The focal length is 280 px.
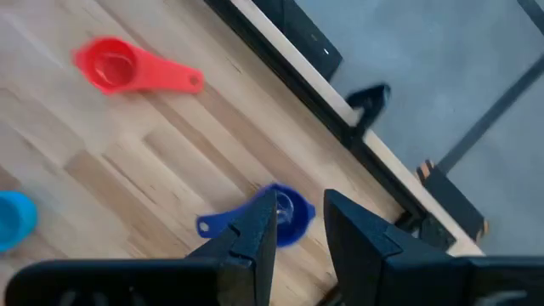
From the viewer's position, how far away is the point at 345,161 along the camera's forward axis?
1.261ft

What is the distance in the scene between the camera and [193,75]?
0.342 m

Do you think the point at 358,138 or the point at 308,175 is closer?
the point at 358,138

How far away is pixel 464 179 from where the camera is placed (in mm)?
1280

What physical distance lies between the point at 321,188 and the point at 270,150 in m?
0.088

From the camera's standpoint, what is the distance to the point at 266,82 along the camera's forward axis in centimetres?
36.3

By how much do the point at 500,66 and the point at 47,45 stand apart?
172.4 cm

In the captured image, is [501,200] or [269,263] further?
[501,200]

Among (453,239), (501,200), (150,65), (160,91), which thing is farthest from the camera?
(501,200)

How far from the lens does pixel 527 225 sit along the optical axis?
4.421 feet

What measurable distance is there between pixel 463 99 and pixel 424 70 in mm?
233

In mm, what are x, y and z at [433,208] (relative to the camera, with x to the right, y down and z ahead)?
(220, 77, 384)

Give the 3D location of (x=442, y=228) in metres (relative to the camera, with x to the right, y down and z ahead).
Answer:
(0.232, 0.105, 0.385)

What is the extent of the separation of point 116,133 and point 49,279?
1.172 feet

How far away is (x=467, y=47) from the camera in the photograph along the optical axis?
129.5 centimetres

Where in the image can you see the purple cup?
[276,213]

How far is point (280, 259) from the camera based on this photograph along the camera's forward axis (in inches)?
15.06

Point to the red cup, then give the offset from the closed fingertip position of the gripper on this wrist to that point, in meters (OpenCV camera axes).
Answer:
(115, 66), offset (-0.206, -0.124, 0.221)

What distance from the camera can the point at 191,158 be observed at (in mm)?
358
